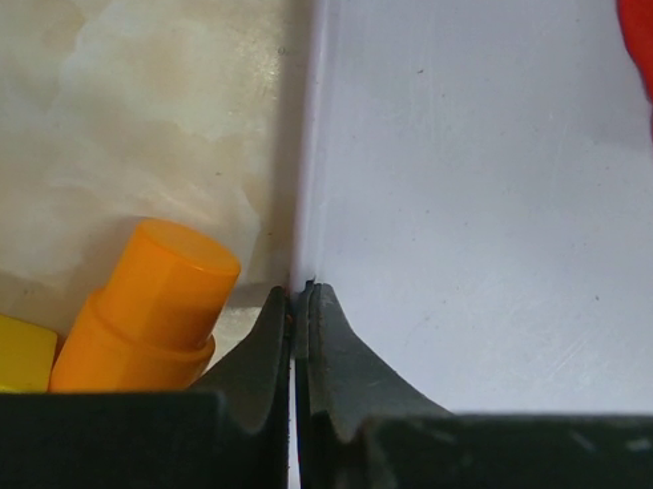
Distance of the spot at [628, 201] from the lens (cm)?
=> 17.4 centimeters
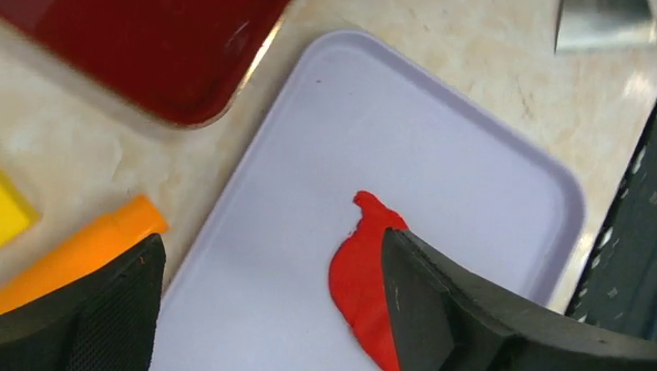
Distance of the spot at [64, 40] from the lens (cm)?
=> 25.1 centimeters
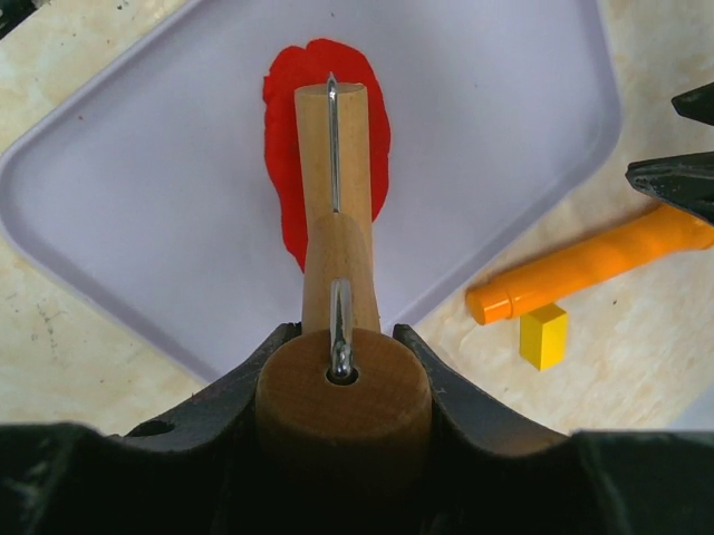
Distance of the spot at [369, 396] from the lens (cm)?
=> 7.8 centimeters
